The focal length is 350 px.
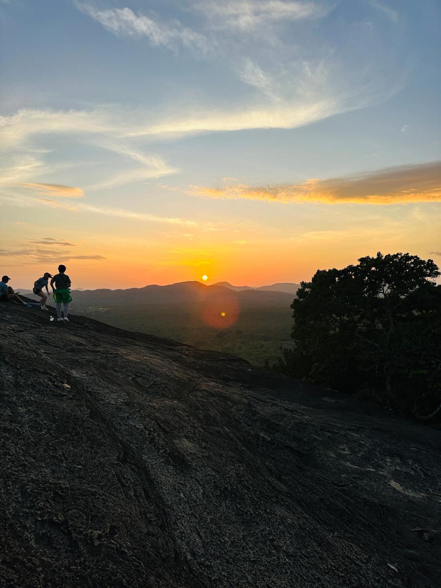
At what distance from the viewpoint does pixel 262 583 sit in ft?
19.6

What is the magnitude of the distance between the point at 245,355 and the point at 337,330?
25133 millimetres

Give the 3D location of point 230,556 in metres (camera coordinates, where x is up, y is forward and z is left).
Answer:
(-4.74, 6.32, -0.18)

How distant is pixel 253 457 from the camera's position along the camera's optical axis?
1006 cm

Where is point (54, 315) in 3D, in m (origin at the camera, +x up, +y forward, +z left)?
(-1.23, 19.58, 9.32)

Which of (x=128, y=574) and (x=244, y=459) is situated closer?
(x=128, y=574)

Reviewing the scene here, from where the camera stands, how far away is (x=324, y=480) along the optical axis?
10797 mm

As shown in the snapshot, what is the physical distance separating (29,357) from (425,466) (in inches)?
552

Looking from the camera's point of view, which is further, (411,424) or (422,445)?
(411,424)

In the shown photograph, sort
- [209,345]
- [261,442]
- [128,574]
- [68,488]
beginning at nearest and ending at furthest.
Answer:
[128,574], [68,488], [261,442], [209,345]

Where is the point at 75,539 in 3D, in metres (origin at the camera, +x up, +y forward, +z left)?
(-3.62, 5.16, 2.13)

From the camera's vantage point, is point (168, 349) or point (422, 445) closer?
point (422, 445)

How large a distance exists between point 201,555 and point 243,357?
153 feet

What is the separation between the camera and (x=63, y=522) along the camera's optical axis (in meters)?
5.29

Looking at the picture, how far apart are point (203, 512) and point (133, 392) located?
4722mm

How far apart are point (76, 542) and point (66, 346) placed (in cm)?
950

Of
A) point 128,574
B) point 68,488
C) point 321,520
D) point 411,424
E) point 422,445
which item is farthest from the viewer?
point 411,424

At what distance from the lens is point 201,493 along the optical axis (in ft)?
24.7

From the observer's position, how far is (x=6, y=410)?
7.35m

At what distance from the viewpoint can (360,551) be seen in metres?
7.56

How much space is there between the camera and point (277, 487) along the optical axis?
28.7 feet

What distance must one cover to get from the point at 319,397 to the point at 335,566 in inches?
523

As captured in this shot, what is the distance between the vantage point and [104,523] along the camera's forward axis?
559cm
